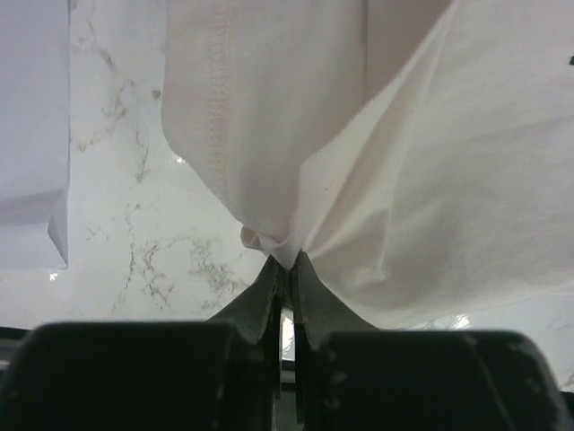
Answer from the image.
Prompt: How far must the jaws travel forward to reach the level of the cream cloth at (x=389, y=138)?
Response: 2.5 inches more.

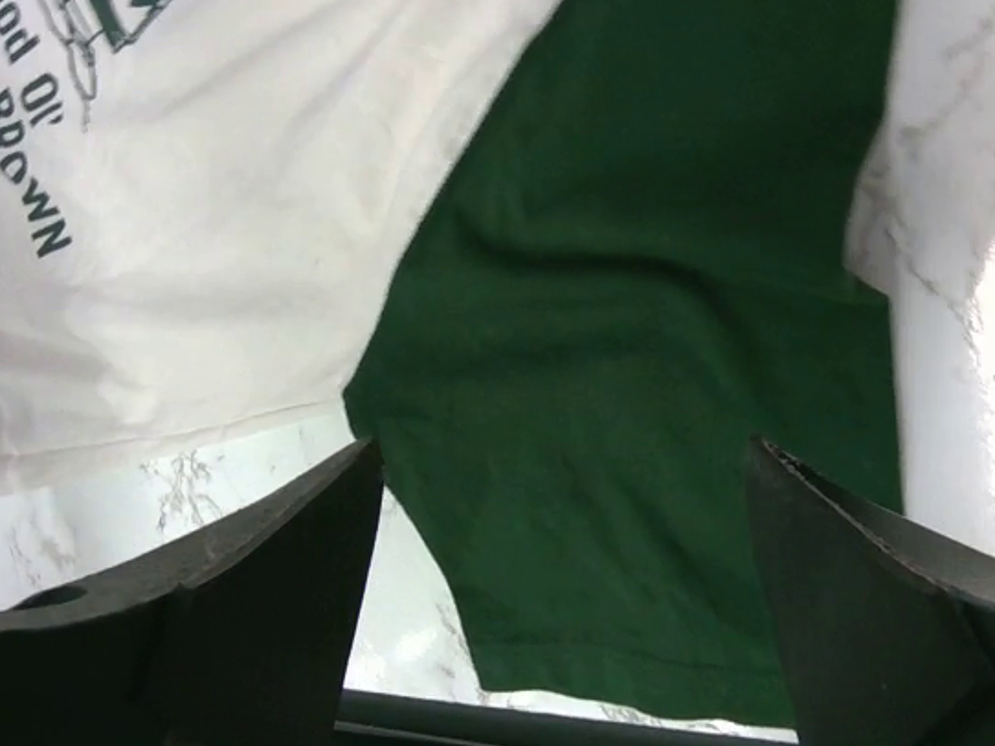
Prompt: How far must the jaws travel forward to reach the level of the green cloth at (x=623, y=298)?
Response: 3.9 inches more.

